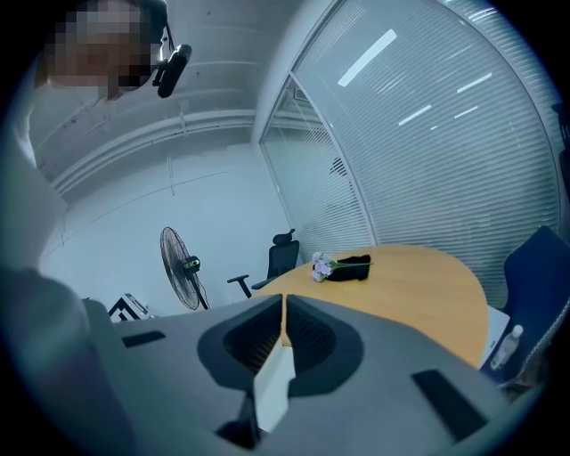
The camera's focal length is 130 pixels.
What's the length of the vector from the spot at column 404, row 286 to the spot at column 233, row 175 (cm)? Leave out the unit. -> 212.5
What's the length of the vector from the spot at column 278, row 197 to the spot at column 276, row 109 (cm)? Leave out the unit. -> 112.7
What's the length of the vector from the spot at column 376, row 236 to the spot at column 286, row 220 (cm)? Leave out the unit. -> 128.5
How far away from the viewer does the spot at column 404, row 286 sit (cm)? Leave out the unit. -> 34.4
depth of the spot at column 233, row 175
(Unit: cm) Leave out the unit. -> 182.2
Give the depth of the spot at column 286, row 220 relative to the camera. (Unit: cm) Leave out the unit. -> 192.5
